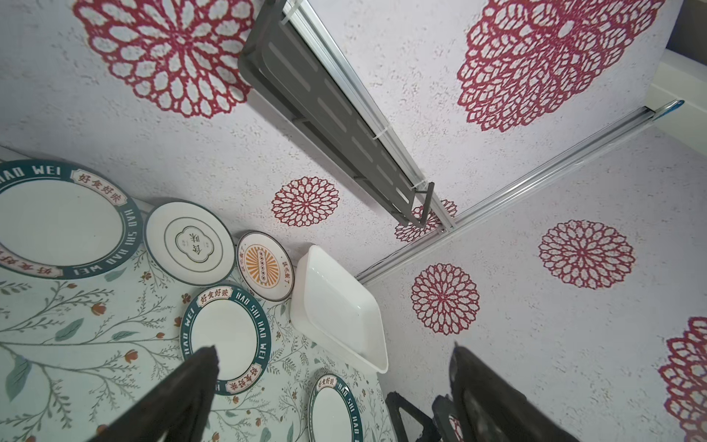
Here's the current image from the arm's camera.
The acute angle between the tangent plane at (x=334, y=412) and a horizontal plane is 1°.
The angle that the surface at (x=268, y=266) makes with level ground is 2°.
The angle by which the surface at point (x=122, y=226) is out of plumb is 72°.
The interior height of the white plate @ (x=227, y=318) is 0.6 inches.
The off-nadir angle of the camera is 71°.
